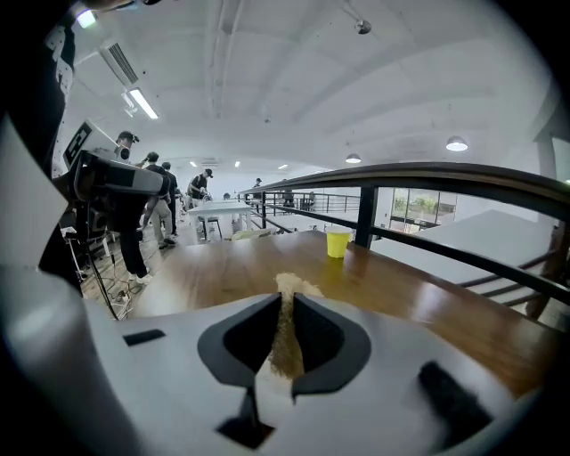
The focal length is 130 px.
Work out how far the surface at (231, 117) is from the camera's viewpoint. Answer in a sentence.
From the lens, the surface at (231, 117) is about 2.988 m away.

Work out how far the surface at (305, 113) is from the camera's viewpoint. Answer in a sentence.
From the lens, the surface at (305, 113) is about 3.154 m away.

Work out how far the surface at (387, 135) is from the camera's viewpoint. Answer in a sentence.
From the lens, the surface at (387, 135) is about 3.247 m away.

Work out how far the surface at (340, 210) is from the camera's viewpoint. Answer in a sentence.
From the lens, the surface at (340, 210) is about 5.770 m away.

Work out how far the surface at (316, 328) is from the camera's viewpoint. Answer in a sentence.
From the lens, the surface at (316, 328) is about 0.074 m away.

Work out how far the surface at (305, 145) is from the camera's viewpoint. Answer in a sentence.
From the lens, the surface at (305, 145) is about 3.970 m away.

